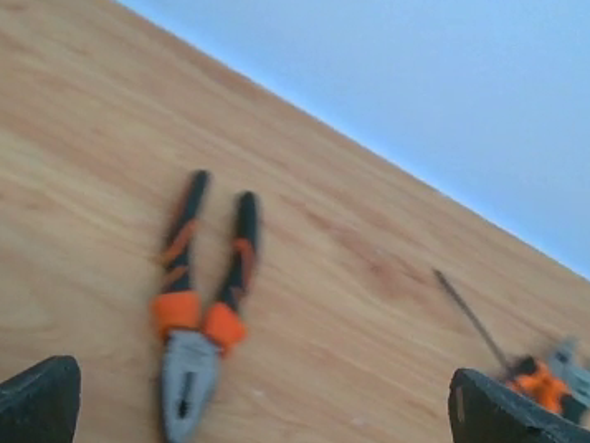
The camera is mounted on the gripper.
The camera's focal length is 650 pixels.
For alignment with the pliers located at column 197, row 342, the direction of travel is left.
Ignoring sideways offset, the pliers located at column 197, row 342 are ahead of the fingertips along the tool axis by 12 centimetres.
